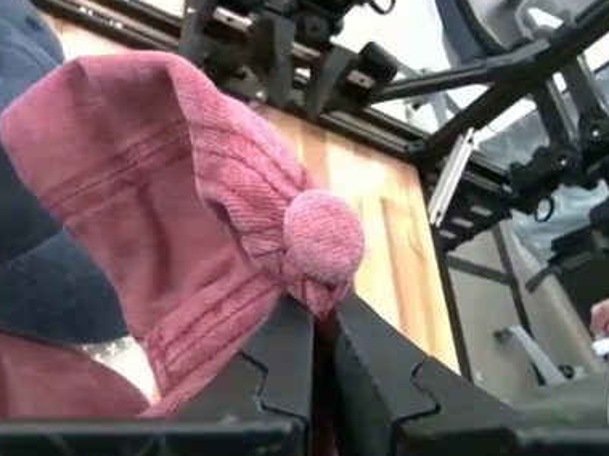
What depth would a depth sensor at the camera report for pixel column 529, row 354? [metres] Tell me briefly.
Roughly 2.44 meters from the viewpoint.
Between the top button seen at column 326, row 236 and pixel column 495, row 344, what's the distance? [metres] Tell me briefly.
I'd say 2.50 meters.
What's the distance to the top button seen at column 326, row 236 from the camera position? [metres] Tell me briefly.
0.10 meters.
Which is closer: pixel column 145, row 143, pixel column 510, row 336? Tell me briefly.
That's pixel column 145, row 143.
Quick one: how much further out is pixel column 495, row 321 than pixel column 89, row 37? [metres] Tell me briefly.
Roughly 1.86 meters.
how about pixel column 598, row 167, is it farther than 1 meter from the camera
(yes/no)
No.
